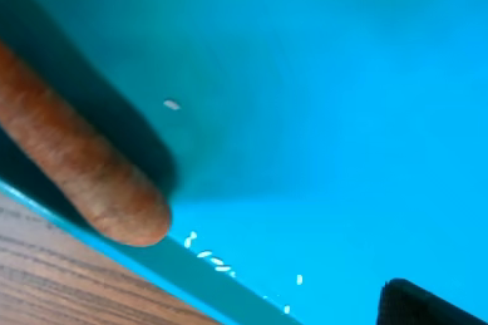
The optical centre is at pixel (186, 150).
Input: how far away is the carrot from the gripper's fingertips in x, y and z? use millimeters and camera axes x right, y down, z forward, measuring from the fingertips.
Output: -23, -17, 46
